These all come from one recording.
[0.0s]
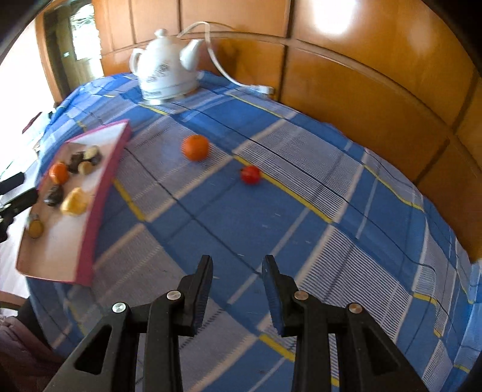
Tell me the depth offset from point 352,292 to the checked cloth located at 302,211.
~5.5 cm

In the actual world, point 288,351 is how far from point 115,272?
~19.9 cm

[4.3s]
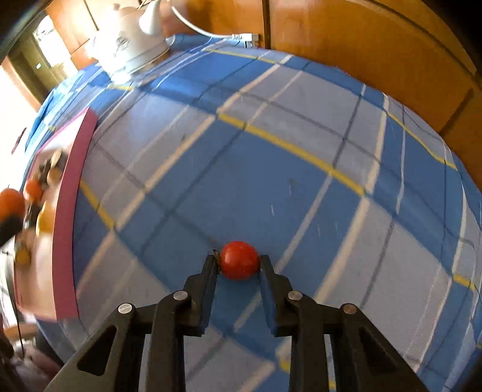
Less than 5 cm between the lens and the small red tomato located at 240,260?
No

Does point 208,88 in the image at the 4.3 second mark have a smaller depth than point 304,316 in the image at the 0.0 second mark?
No

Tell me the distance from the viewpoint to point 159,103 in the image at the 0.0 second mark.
~36.7 cm

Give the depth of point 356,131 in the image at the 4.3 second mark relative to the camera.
~16.2 cm

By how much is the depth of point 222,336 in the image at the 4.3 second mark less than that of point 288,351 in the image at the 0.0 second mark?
2.4 cm

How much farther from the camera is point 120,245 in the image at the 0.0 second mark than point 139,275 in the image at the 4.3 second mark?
5.3 cm

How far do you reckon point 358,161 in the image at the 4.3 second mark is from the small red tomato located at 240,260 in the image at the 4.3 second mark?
~14.8 cm

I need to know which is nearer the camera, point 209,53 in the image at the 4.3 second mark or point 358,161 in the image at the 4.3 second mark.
Point 358,161 in the image at the 4.3 second mark

